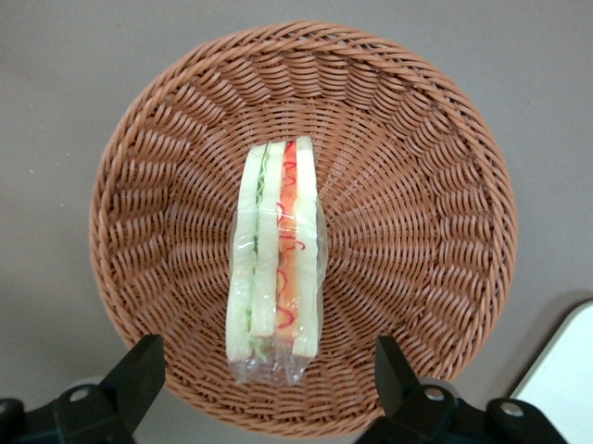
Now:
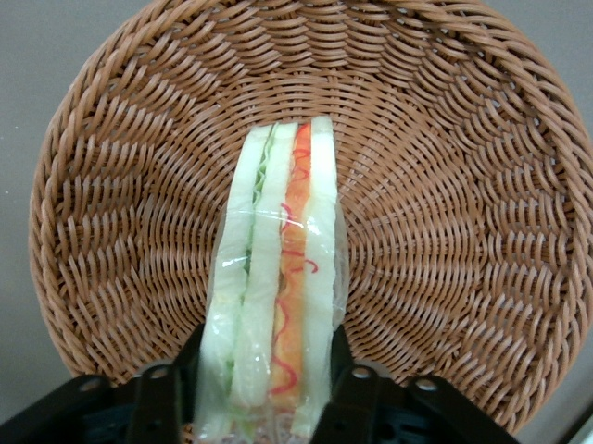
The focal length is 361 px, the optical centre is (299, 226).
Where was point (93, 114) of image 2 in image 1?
[134, 144]
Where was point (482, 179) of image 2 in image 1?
[431, 176]
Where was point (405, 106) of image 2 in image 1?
[367, 124]
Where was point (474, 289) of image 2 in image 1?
[433, 263]
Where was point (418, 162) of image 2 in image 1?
[380, 166]
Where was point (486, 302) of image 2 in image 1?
[441, 272]
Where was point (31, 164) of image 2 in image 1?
[80, 182]
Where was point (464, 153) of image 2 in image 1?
[416, 156]
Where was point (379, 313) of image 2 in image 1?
[358, 285]
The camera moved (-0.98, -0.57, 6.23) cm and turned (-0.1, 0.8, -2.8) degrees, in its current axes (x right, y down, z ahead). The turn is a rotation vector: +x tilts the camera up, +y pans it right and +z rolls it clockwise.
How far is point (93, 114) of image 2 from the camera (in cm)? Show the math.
Match in image 1: (134, 144)
Lens distortion: small
Without the rotation = (134, 144) rotated by (0.1, -0.8, 2.8) degrees = (132, 135)
Parallax in x = 132 - 93 = 39 px
Pixels from centre = 132 - 299 = -167 px
Depth = (focal length * move right - pixels from centre * move ahead) / parallax = (361 * (-0.98) - (-167) * 6.23) / 39 = (-353.78 - (-1040.41)) / 39 = 686.63 / 39 = 17.6 cm
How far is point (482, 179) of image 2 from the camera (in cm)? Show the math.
Match in image 1: (431, 176)
Lens distortion: small
Without the rotation = (431, 176) rotated by (0.1, -0.8, 2.8) degrees = (428, 182)
Parallax in x = 428 - 482 = -54 px
Pixels from centre = 428 - 299 = 129 px
Depth = (focal length * move right - pixels from centre * move ahead) / parallax = (361 * (-0.98) - 129 * 6.23) / (-54) = (-353.78 - 803.67) / (-54) = -1157.45 / (-54) = 21.4 cm
